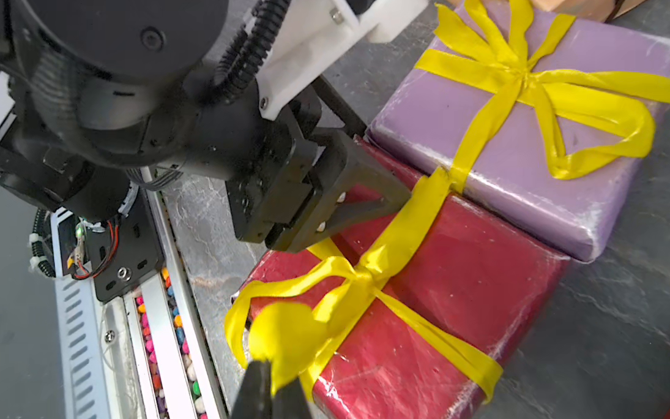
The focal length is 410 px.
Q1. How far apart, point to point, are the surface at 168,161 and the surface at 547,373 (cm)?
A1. 25.5 centimeters.

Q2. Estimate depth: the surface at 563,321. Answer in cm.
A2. 29.7 centimeters.

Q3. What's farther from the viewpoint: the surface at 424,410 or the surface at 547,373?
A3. The surface at 547,373.

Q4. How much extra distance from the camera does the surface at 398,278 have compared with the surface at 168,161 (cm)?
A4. 8.2 centimeters.

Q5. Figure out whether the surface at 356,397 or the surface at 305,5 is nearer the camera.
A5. The surface at 305,5.

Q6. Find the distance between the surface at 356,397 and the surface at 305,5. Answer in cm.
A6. 18.3 centimeters.

